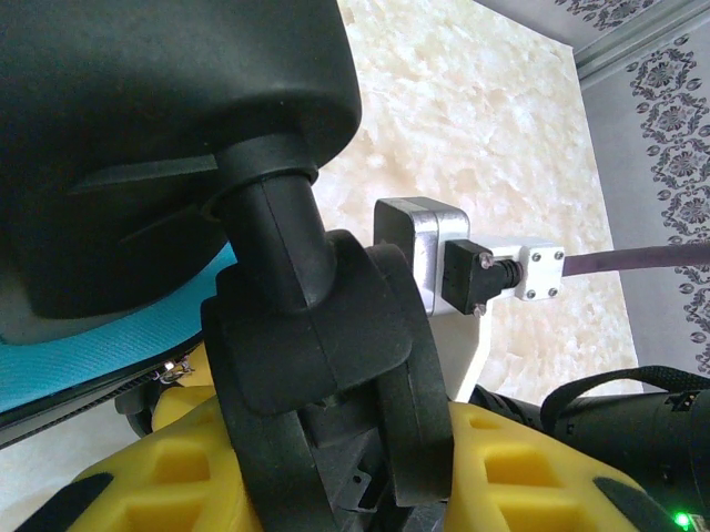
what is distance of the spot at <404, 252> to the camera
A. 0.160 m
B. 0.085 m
A
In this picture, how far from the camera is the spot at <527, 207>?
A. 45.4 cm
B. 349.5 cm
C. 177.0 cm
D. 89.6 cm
A
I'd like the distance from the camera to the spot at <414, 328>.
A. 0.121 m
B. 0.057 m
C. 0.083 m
C
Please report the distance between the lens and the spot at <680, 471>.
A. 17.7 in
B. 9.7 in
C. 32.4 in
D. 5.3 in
D
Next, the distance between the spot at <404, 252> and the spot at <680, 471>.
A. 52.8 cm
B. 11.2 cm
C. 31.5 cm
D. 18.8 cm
B
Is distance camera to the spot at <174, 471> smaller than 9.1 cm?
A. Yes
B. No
A
